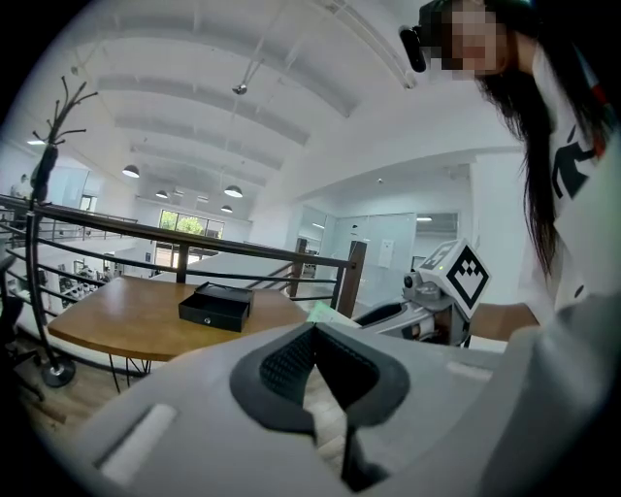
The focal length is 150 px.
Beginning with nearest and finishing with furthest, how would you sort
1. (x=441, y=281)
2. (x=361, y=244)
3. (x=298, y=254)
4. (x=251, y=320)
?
(x=441, y=281) < (x=251, y=320) < (x=298, y=254) < (x=361, y=244)

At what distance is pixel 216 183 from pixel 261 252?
221.90 inches

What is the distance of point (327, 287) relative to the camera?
4.234m

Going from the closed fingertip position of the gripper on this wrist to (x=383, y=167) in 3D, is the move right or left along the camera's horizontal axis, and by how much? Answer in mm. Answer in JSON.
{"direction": "right", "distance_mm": 824}

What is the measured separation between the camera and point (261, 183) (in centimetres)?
490.1

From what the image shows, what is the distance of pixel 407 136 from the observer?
121.7 centimetres

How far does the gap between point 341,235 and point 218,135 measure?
449.3cm

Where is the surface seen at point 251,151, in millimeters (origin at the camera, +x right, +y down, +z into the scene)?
(-1731, -2801, 3580)

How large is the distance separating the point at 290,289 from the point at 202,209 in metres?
4.911

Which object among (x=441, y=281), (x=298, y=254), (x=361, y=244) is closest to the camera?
(x=441, y=281)

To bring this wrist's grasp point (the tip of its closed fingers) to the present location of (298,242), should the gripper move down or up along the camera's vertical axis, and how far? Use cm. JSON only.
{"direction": "up", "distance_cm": 19.4}

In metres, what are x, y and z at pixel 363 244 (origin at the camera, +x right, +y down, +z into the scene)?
(0.624, -0.063, 1.729)

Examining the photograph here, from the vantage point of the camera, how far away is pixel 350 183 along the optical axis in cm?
210.7

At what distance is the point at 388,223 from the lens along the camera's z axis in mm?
3265

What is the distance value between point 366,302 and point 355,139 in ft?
11.381

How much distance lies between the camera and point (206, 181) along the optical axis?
14.940 ft

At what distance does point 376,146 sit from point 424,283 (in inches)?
80.63

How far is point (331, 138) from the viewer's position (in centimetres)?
233.5

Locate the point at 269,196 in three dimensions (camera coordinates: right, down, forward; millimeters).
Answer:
(-1370, -1688, 4430)

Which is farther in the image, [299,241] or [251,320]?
[299,241]

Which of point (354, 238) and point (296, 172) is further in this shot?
point (354, 238)

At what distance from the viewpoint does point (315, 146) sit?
8.919 feet

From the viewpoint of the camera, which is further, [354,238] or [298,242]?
[354,238]

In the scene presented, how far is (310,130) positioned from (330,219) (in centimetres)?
258.2

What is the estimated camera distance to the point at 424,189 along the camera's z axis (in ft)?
8.416

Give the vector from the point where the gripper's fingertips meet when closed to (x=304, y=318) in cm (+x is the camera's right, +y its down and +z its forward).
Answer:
(-4.6, 28.2, 55.6)

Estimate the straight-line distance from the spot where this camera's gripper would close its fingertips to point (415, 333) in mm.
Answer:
115
